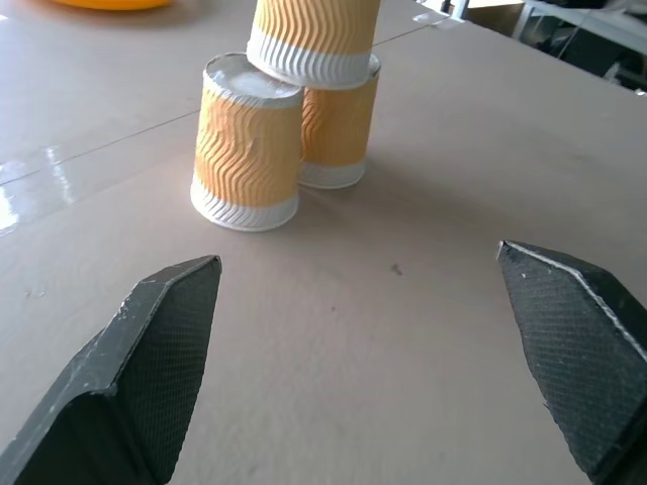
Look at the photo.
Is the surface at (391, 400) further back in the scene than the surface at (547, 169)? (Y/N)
N.
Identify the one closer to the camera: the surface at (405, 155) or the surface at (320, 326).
surface at (320, 326)
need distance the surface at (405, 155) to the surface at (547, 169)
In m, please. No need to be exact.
0.14
